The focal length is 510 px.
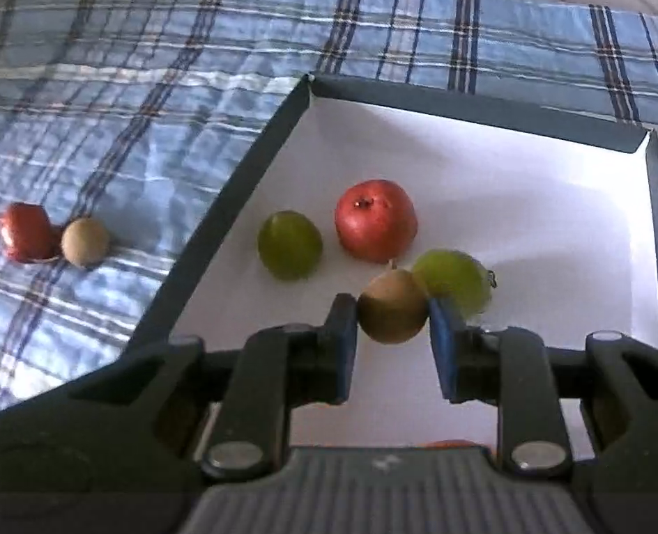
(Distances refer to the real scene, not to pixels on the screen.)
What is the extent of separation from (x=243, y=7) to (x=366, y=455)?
14.28 inches

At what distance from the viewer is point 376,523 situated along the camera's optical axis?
0.051 meters

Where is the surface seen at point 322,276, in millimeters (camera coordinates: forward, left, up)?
(219, 3, -4)

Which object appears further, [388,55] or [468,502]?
[388,55]

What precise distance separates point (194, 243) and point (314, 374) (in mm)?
113

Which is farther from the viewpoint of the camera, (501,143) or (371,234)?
(501,143)

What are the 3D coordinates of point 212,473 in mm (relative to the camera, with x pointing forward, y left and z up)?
(59, 14, -25)

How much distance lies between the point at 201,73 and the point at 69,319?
0.189 meters

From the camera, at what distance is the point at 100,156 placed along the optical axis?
286 millimetres

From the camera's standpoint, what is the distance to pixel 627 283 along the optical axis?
0.195 m

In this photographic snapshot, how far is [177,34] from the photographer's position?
1.152 ft

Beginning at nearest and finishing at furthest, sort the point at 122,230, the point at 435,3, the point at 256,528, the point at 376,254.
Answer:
the point at 256,528, the point at 376,254, the point at 122,230, the point at 435,3

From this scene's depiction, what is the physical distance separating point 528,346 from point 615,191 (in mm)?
167

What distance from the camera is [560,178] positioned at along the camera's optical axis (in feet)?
0.740

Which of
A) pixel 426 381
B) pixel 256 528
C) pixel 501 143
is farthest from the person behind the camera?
pixel 501 143

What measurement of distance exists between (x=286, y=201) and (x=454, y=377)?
157 mm

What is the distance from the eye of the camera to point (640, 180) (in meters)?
0.199

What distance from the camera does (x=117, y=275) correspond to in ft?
0.772

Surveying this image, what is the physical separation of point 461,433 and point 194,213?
161 millimetres

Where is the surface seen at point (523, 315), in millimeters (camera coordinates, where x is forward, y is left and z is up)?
(197, -77, -21)

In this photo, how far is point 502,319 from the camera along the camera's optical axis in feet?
0.648

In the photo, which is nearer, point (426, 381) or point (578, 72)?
point (426, 381)

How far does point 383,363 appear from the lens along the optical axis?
0.194m
